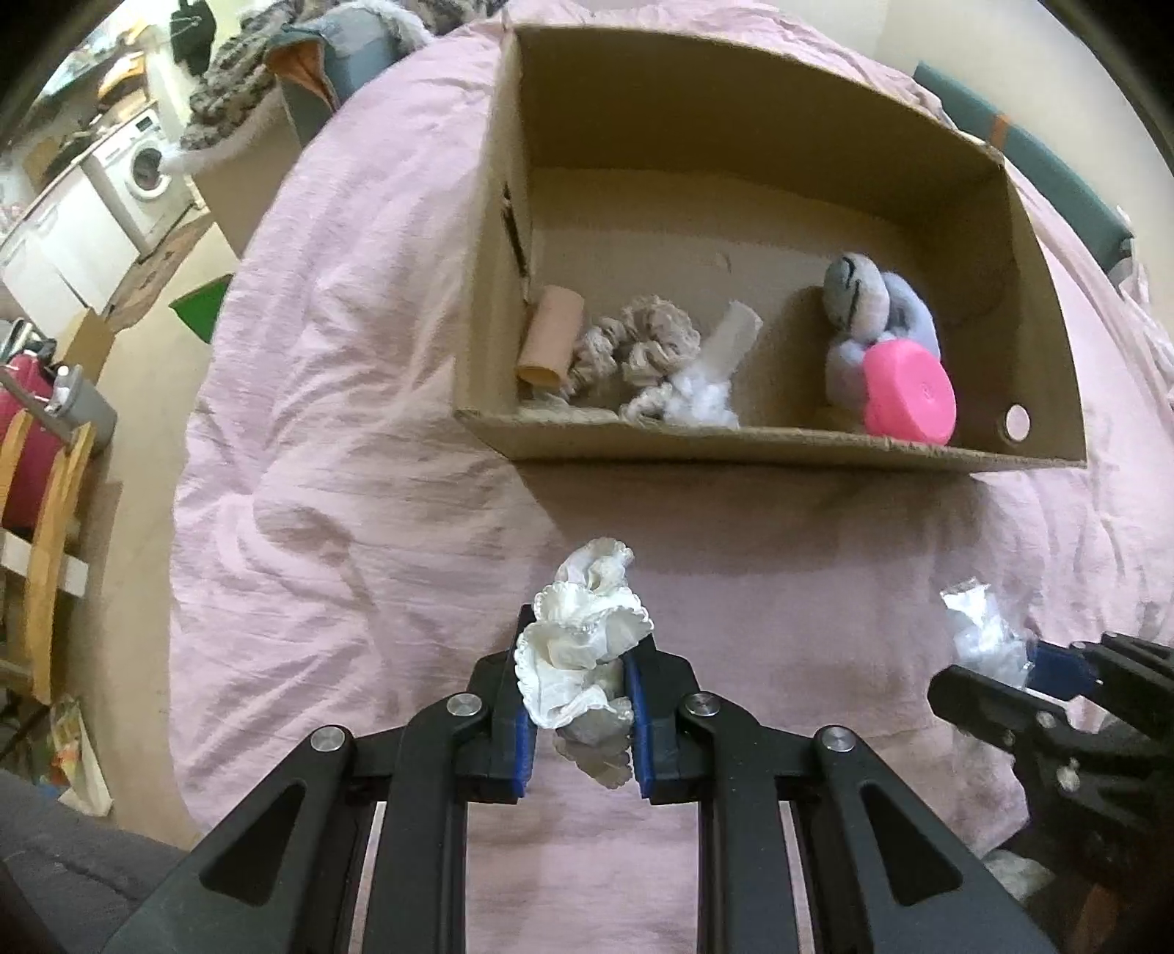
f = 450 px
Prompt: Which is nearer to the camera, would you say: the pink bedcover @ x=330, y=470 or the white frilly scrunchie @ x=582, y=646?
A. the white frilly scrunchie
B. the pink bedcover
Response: A

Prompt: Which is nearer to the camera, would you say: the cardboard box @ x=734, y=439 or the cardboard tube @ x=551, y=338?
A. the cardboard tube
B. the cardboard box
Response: B

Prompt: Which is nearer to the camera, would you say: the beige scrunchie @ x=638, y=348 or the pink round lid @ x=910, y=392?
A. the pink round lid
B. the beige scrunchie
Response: A

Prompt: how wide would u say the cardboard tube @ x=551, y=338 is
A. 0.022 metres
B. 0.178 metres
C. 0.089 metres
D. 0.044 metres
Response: A

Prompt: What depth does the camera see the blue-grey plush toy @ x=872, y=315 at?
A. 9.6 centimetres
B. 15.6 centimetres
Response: B

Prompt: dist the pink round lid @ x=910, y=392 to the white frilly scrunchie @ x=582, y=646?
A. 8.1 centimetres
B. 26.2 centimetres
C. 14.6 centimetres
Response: C

